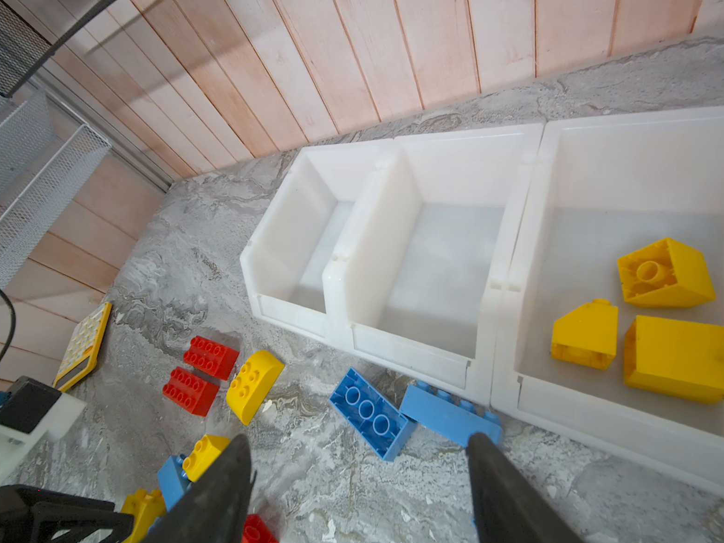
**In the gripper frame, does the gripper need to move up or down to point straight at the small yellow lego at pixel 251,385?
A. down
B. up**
A. down

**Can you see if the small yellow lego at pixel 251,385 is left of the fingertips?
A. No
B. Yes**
B. Yes

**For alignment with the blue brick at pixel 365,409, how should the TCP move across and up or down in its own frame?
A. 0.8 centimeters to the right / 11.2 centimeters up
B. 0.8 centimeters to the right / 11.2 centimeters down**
B. 0.8 centimeters to the right / 11.2 centimeters down

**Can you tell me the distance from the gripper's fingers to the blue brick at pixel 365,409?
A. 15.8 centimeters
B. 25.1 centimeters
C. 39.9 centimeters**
A. 15.8 centimeters

